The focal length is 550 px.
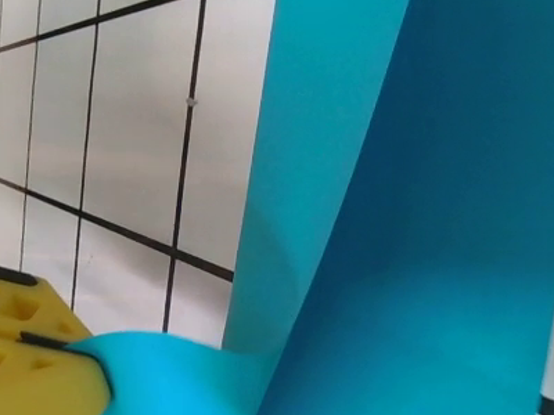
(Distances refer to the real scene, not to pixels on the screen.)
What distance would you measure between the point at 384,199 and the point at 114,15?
188 mm

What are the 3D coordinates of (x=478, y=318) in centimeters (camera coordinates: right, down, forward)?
(4.3, 2.4, 11.8)

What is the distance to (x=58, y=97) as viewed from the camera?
1.050ft

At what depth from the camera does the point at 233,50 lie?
191mm

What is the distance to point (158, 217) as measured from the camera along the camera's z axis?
8.82 inches

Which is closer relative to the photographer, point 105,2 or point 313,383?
point 313,383

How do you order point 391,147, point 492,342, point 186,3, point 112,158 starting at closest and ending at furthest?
point 492,342
point 391,147
point 186,3
point 112,158

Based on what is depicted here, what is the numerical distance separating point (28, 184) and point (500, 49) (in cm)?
32.2

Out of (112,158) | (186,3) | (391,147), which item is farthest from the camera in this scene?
(112,158)

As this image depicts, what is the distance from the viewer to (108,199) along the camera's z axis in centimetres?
26.1

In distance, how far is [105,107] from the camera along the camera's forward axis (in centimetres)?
26.8

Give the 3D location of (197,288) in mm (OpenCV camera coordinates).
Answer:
(-30, 30, 200)

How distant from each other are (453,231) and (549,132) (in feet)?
0.09

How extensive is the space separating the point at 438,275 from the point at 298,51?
0.08 meters

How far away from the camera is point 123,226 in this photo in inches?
9.78

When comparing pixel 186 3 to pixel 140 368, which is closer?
pixel 140 368

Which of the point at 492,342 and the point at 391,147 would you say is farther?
the point at 391,147

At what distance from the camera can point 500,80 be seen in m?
0.12

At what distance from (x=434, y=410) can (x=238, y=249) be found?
0.08m

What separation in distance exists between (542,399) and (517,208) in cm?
3.8

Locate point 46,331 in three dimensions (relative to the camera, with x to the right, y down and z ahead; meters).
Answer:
(-0.061, 0.033, 0.139)

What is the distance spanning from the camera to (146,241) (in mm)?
232

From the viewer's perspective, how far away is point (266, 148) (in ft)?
0.56
